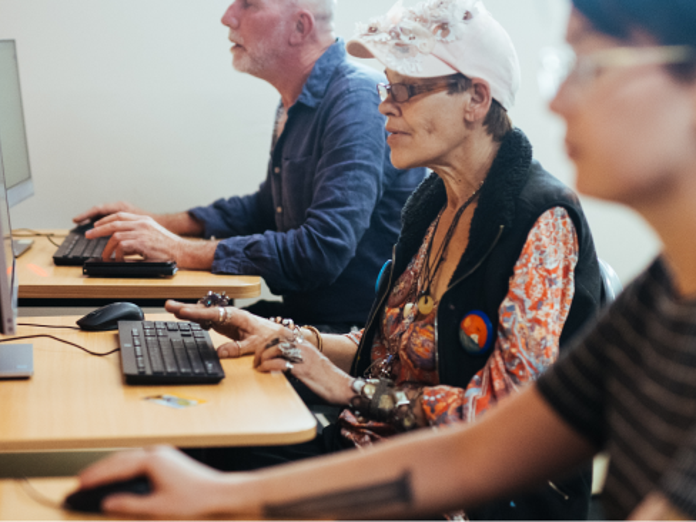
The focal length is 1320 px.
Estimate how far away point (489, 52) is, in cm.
182.0
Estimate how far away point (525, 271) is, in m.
1.629
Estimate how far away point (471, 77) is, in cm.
181.5
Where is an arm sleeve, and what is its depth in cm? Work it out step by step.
Location: (521, 324)
Opposite edges: (461, 421), (572, 224)
Span in pixels = sqrt((572 - 461)**2 + (421 - 224)**2) = 226 px
Actual span ~ 27.7 cm
Distance = focal length * actual span / span in pixels = 1320 * 27.7 / 226 = 161.8 cm
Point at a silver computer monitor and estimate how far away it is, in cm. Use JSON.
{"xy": [6, 110], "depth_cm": 245.5}
